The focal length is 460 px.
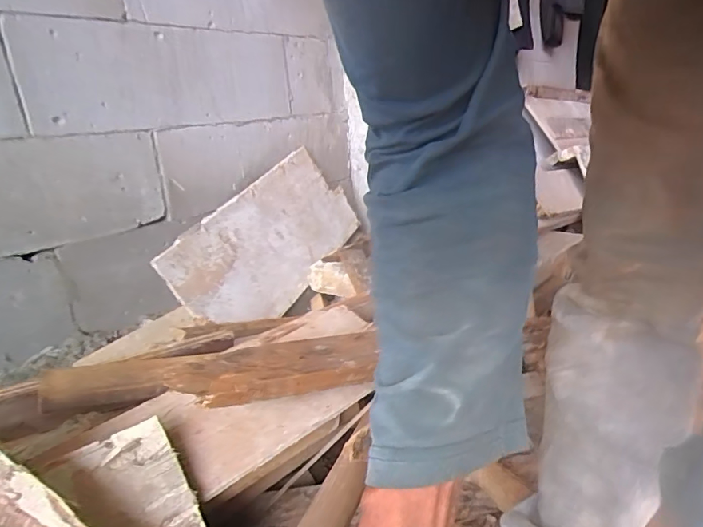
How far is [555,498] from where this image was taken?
1.427ft

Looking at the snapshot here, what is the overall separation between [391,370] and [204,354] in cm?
58.9

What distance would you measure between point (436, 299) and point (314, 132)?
1.19 meters

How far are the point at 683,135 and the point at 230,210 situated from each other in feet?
3.06

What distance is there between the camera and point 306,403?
60.5 cm

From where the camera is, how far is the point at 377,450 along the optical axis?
9.20 inches

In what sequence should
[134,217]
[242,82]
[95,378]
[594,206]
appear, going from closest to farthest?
[594,206] → [95,378] → [134,217] → [242,82]

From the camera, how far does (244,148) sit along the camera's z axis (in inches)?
46.60

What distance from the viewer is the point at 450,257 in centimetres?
24.0

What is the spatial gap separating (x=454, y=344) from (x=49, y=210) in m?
0.82

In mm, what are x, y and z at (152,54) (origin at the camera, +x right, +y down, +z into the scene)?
(-409, -433, 982)

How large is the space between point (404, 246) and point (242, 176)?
99.8 centimetres

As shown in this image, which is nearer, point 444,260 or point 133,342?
point 444,260

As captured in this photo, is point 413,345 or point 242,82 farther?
point 242,82

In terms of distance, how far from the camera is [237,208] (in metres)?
1.11

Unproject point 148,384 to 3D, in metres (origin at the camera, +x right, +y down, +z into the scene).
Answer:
(-0.299, 0.180, 0.703)

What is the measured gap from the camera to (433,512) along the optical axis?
0.23m

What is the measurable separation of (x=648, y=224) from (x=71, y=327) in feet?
3.45

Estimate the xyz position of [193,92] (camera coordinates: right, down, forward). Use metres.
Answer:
(-0.354, -0.387, 1.065)

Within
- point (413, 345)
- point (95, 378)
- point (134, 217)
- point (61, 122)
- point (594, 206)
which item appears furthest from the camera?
point (134, 217)

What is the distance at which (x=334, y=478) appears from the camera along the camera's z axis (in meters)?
0.47

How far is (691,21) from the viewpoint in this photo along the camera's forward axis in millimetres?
326

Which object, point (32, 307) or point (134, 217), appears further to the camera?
point (134, 217)
